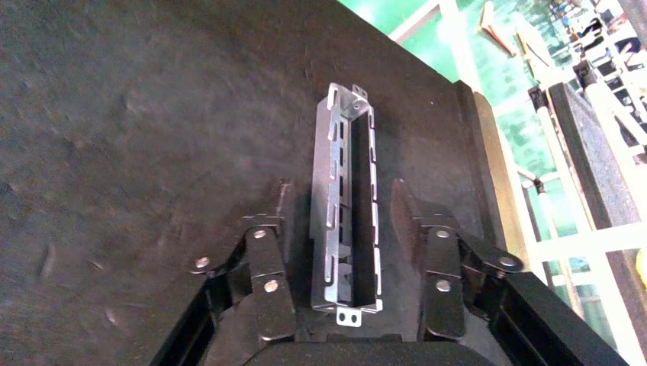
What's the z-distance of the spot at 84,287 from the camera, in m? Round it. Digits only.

0.12

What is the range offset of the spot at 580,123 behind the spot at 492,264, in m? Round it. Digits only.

0.81

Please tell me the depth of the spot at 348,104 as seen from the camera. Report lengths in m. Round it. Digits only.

0.23

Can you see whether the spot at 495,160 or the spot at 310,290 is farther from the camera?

spot at 495,160

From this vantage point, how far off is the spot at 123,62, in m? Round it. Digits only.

0.16

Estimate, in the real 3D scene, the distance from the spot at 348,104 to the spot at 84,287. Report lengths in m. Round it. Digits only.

0.18

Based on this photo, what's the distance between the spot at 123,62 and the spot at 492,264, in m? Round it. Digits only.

0.18

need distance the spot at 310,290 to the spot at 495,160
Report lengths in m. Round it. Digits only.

0.26

